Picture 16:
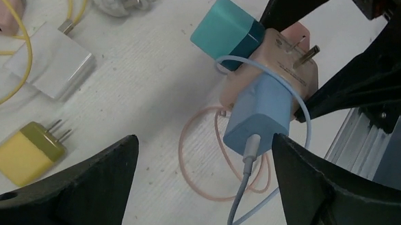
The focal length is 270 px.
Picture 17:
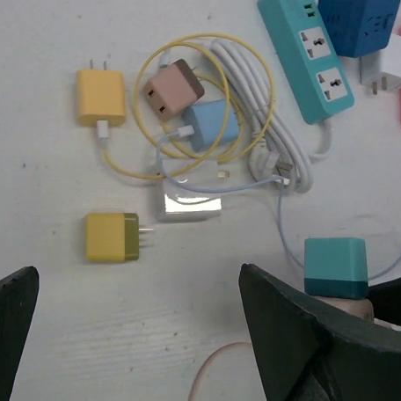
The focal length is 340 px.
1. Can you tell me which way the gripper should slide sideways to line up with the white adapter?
right
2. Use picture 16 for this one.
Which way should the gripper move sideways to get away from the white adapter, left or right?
right
